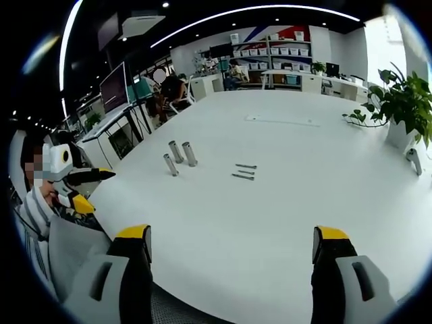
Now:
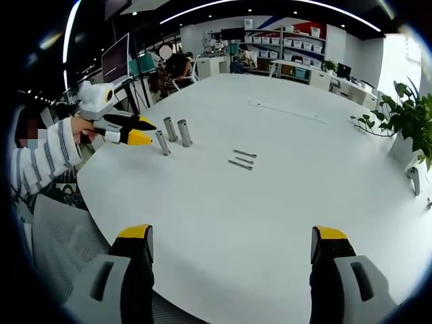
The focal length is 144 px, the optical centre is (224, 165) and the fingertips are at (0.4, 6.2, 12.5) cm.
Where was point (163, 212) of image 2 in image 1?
[174, 227]
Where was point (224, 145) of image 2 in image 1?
[226, 161]
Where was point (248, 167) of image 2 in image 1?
[250, 178]
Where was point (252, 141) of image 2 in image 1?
[252, 154]
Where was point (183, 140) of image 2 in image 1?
[189, 160]
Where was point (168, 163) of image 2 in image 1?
[177, 182]
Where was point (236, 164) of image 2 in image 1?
[239, 176]
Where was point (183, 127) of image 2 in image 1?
[188, 148]
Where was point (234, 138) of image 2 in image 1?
[234, 152]
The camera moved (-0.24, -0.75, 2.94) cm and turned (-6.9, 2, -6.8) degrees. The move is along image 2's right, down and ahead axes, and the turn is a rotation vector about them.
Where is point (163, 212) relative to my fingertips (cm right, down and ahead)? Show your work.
In image 1: (174, 227)
Lens distortion: too large to triangulate
Estimated depth ≈ 22.1 cm
Right of the camera ≈ -10.4 cm
Down from the camera ≈ 8.1 cm
Offset = (right, down, depth) − fingertips = (-10.4, 8.1, 22.1) − (0.4, 6.2, 12.5) = (-10.8, 1.9, 9.6) cm
Between the fingers? no
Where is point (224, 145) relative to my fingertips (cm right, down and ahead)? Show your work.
In image 1: (226, 161)
Lens distortion: small
Without the rotation = (226, 161) rotated by (6.9, -2, 6.8) degrees = (222, 144)
Shift in x = 222 − 224 = -2 px, too small to triangulate
Estimated depth ≈ 33.2 cm
Right of the camera = (x − centre x) × depth / focal length = (224 − 224) × 33.2 / 144 = 0.0 cm
Down from the camera = (y − centre y) × depth / focal length = (145 − 165) × 33.2 / 144 = -4.6 cm
Offset = (right, down, depth) − fingertips = (0.0, -4.6, 33.2) − (0.4, 6.2, 12.5) = (-0.4, -10.8, 20.7) cm
Between the fingers? no
